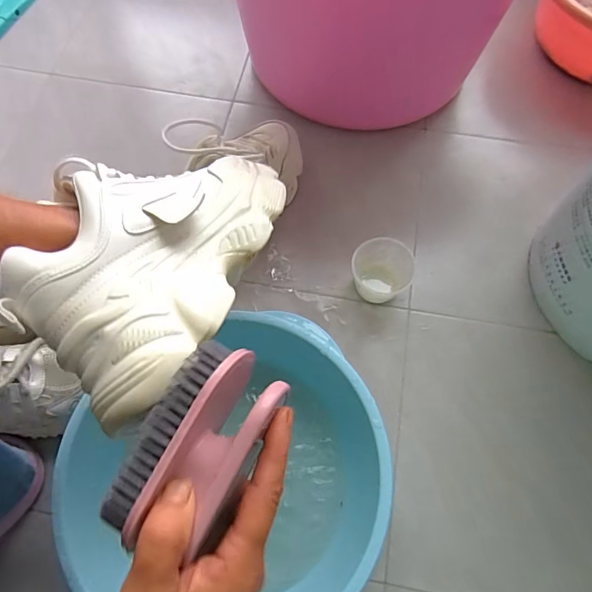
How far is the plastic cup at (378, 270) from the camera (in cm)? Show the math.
Opposite edges: (381, 237), (381, 304)
Real span: about 8.4 cm
Span in the image = 304 - 237 = 67 px
Focal length: about 440 px
Depth = focal length * real span / span in the image = 440 * 8.4 / 67 = 55.2 cm
